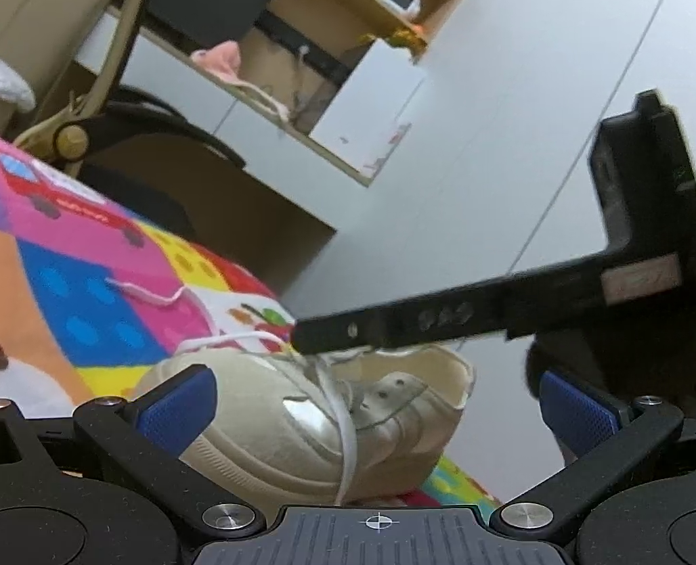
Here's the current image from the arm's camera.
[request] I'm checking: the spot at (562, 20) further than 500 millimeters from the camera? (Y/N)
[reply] Y
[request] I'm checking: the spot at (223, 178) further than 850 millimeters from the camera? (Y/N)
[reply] Y
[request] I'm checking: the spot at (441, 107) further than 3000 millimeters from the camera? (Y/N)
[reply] N
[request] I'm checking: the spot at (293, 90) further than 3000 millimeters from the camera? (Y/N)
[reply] N
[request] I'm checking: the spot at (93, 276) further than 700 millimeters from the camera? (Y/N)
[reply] N
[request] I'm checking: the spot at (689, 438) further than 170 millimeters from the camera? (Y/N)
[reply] N
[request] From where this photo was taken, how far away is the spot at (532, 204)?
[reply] 830 millimeters
